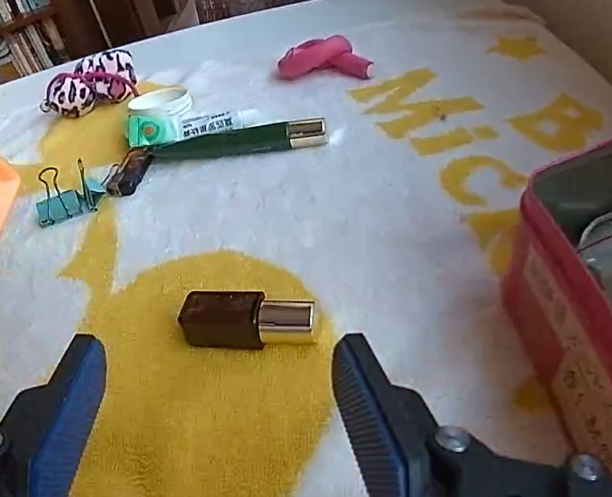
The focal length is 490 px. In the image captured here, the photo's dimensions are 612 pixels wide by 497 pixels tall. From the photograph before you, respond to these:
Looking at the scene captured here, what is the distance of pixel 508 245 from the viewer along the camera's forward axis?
225 mm

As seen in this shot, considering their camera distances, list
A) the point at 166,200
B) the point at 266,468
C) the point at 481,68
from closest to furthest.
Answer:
the point at 266,468 → the point at 166,200 → the point at 481,68

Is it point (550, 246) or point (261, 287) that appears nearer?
point (550, 246)

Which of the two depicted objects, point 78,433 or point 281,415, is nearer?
point 78,433

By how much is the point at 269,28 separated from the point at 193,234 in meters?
0.340

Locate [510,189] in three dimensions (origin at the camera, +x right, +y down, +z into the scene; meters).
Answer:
(0.116, -0.031, 0.254)

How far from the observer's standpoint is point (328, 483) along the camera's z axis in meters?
0.160

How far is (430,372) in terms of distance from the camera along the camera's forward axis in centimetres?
18.7

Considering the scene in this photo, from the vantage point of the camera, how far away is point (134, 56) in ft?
1.741

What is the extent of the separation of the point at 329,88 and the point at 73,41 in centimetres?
152.9

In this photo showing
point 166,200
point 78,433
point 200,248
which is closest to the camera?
point 78,433

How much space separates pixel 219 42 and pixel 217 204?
297mm

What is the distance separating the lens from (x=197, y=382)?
0.200 m

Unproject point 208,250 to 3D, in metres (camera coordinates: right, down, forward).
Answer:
(-0.053, 0.001, 0.261)

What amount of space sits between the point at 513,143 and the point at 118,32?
1783 millimetres

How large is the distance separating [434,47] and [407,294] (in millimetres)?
271

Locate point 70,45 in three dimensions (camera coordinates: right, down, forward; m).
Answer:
(-0.834, -0.739, 1.498)

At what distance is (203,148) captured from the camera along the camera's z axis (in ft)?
1.061

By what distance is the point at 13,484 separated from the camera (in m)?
0.059

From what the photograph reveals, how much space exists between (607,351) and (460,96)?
24.9cm

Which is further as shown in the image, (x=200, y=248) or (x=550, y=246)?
(x=200, y=248)

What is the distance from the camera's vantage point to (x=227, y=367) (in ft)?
0.671

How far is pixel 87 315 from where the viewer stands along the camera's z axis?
0.238 metres
